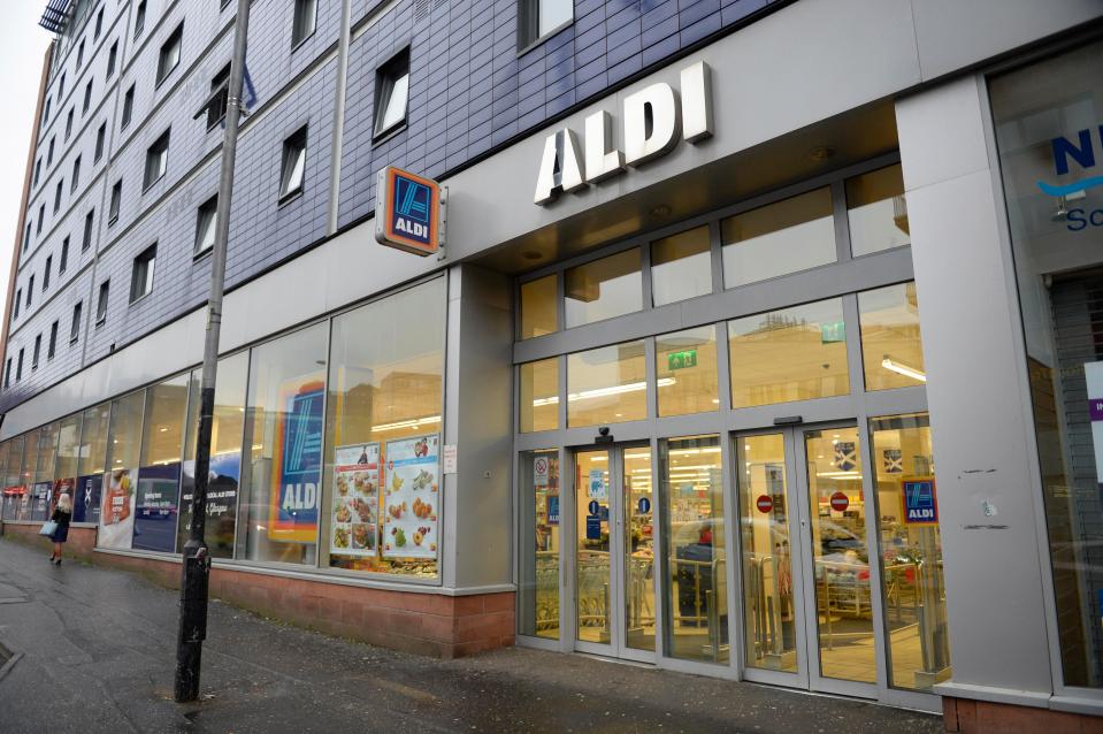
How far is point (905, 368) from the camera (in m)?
6.574
